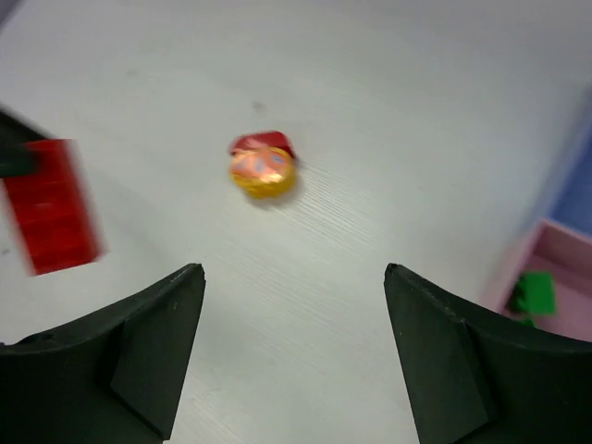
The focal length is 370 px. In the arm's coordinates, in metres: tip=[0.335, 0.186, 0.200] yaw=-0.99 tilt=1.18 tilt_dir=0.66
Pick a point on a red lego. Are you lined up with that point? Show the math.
Red lego: pixel (46, 198)
Going straight down, the gripper lands at: (340, 309)
Error right in the picture ≈ -0.116 m
Error up in the picture ≈ 0.037 m
Picture right, in the arm's axes = (cos(yaw), sin(yaw)) = (cos(-0.99), sin(-0.99)) = (0.549, -0.836)
Picture up, in the arm's axes = (-sin(yaw), cos(yaw)) = (0.836, 0.549)
Move = error right × picture right + error up × picture up = -0.116 × (0.549, -0.836) + 0.037 × (0.836, 0.549) = (-0.033, 0.117) m
New position = tip + move = (0.335, 0.186) + (-0.033, 0.117) = (0.302, 0.303) m
Length of the move = √((-0.033)² + 0.117²) = 0.122 m
Lined up (within 0.02 m)? 0.122 ≥ 0.02, so no
